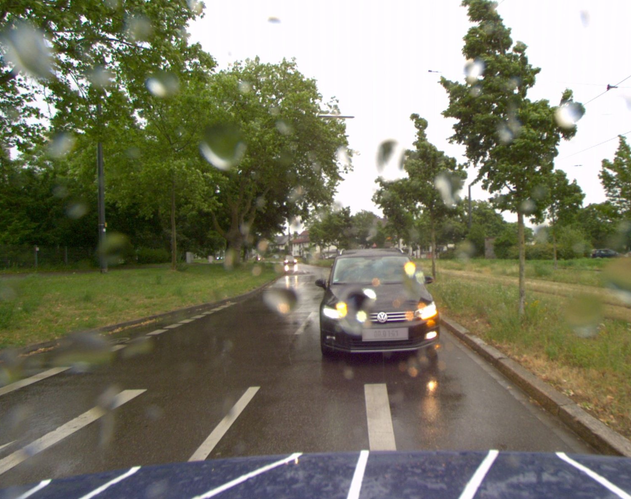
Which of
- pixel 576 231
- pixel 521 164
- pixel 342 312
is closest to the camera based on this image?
pixel 342 312

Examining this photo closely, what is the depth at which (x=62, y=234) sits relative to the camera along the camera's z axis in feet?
83.2

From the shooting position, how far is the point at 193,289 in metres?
16.3

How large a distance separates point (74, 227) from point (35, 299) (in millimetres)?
16525

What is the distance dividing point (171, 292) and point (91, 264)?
16132 mm

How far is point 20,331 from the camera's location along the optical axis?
8481mm

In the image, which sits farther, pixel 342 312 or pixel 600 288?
pixel 600 288

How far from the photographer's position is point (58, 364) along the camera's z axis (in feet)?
22.8

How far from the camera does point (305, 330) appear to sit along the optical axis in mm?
8497

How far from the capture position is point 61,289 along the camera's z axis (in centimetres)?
1384

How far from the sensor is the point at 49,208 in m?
24.6

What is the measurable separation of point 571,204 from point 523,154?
690 inches

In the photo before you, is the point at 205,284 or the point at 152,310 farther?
the point at 205,284

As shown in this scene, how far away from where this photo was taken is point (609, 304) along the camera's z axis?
977 centimetres

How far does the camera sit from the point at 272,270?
1310 inches

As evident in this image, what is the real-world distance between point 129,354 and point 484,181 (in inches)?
291

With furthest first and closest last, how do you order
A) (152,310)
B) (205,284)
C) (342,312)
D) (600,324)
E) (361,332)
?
(205,284), (152,310), (600,324), (342,312), (361,332)

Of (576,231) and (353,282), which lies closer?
(353,282)

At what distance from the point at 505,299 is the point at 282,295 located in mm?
9663

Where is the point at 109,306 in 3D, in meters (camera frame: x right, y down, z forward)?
(-5.64, 1.61, 11.63)

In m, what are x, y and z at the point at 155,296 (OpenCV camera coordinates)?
(-5.26, 1.64, 13.86)

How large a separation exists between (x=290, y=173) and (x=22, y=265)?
56.9 feet

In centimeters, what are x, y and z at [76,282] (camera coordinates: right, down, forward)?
(-890, 129, 1596)
